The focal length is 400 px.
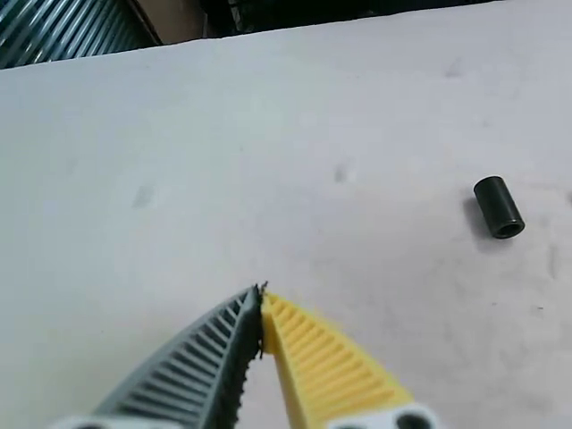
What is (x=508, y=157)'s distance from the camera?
26.5 centimetres

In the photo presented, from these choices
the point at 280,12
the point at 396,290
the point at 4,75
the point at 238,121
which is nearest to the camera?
the point at 396,290

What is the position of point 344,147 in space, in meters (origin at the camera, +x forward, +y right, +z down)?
(0.296, 0.043, -0.051)

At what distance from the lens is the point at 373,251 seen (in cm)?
24.2

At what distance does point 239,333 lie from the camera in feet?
0.364

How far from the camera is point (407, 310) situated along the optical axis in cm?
21.8

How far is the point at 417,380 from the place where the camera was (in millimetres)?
197

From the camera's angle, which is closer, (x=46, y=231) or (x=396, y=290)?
(x=396, y=290)

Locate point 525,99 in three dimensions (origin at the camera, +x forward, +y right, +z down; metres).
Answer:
(0.293, 0.173, -0.084)

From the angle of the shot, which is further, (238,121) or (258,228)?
(238,121)

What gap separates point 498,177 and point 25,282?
30.9 centimetres

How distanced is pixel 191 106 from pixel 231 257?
0.164 m

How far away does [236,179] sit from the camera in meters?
0.295

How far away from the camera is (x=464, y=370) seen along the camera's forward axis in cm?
19.6

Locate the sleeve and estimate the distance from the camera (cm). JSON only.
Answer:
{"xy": [500, 208], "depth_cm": 23.0}

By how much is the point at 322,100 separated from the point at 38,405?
27.9 cm

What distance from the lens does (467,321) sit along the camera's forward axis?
209 mm
